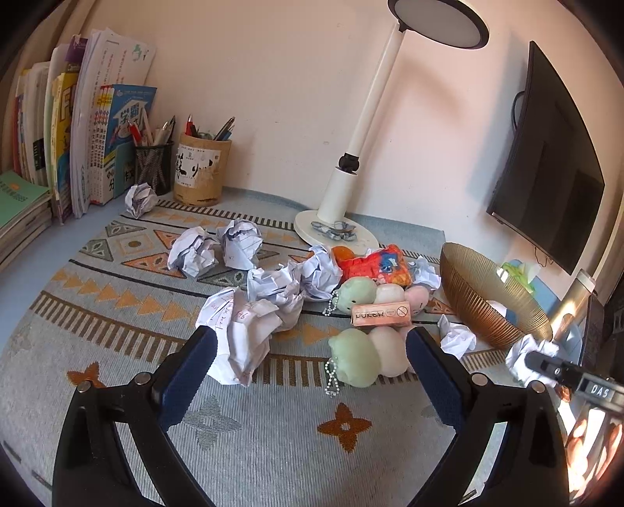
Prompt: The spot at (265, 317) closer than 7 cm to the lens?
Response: no

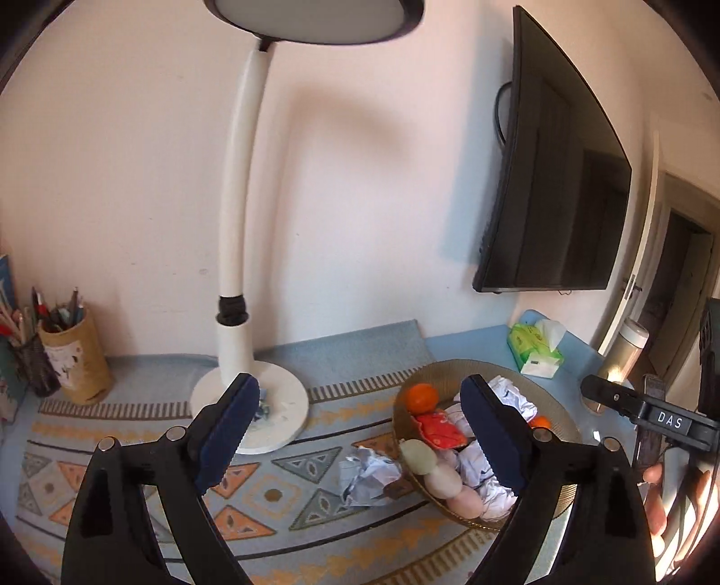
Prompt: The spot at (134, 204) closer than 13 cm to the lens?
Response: no

